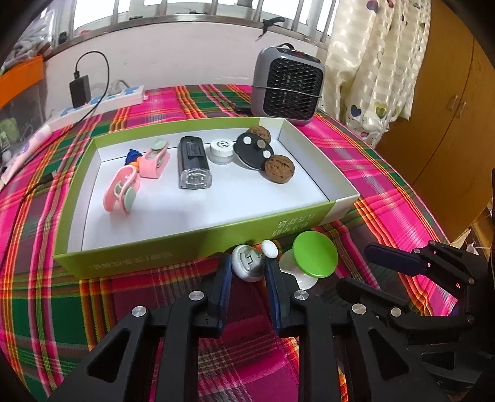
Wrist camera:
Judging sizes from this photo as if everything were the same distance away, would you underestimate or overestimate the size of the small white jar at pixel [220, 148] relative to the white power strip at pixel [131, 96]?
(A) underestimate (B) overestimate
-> B
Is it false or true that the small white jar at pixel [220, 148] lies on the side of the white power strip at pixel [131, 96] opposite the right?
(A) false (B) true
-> A
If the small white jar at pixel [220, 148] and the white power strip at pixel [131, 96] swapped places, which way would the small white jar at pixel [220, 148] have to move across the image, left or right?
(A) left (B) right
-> A
